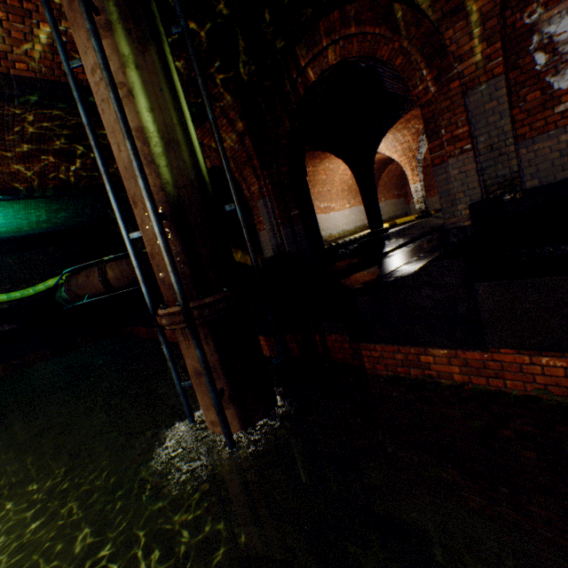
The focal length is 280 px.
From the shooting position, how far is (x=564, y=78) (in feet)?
11.6

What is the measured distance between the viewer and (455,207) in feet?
15.7

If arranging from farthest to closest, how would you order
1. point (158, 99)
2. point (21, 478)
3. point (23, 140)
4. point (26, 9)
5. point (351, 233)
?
point (351, 233)
point (21, 478)
point (23, 140)
point (26, 9)
point (158, 99)

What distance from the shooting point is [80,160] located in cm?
789

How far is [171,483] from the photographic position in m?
8.57

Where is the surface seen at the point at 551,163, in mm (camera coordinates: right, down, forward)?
(3601, -1618, 3822)

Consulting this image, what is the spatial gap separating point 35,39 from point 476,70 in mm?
6141

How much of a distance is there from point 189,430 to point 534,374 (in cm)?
407

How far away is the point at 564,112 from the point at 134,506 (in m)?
12.7

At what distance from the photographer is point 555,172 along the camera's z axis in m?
3.82

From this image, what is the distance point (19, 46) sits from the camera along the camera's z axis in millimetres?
3971

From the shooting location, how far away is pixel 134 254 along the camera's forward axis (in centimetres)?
374

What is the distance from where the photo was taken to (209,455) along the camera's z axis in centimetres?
328

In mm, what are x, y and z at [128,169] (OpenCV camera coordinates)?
(-1762, -1300, 3213)

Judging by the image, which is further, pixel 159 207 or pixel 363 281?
pixel 363 281

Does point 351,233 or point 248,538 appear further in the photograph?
point 351,233

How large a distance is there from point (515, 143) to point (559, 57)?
97cm

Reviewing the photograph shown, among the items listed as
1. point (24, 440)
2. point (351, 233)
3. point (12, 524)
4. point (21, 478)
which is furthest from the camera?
point (351, 233)

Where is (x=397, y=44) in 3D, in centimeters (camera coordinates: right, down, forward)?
(186, -393, 467)

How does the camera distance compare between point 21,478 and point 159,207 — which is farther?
point 21,478

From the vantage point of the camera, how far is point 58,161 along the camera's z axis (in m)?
7.62

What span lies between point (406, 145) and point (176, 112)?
1348cm

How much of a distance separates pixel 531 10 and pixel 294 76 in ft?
12.8
